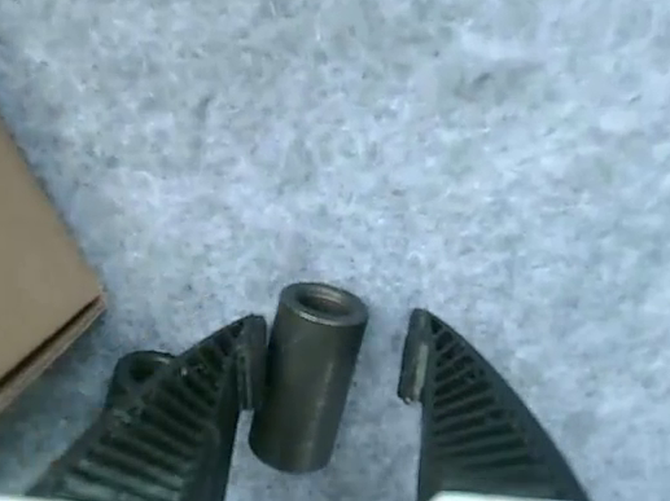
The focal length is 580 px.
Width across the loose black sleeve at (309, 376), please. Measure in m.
0.016
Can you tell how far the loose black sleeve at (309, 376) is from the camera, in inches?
4.3
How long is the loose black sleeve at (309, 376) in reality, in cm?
3.7
